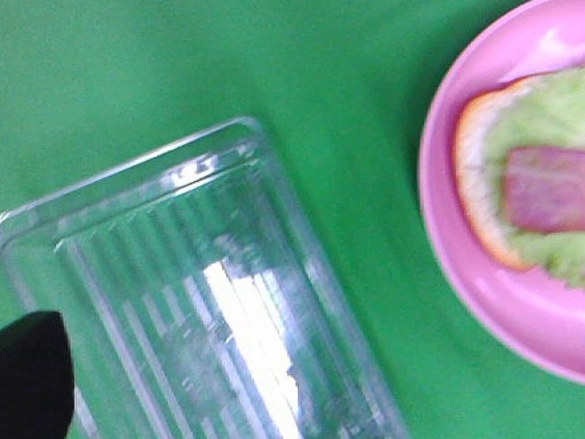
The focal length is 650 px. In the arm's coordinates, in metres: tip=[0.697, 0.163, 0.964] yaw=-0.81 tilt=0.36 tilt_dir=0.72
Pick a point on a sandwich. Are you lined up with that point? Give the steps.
Sandwich: pixel (581, 162)
Going straight down, the gripper lands at: (318, 237)
Error right in the image: about 0.130 m
Error up in the image: about 0.042 m
Image right, in the arm's axes = (cos(yaw), sin(yaw)) = (cos(-0.81), sin(-0.81)) = (0.689, -0.724)
Image up, in the arm's axes = (-sin(yaw), cos(yaw)) = (0.724, 0.689)
Move = error right * image right + error up * image up = 0.130 * (0.689, -0.724) + 0.042 * (0.724, 0.689) = (0.120, -0.065) m
New position = tip + move = (0.697, 0.163) + (0.120, -0.065) = (0.817, 0.098) m
Distance to move = sqrt(0.120^2 + (-0.065)^2) = 0.136 m
Lined up (within 0.02 m)? 0.136 >= 0.02, so no
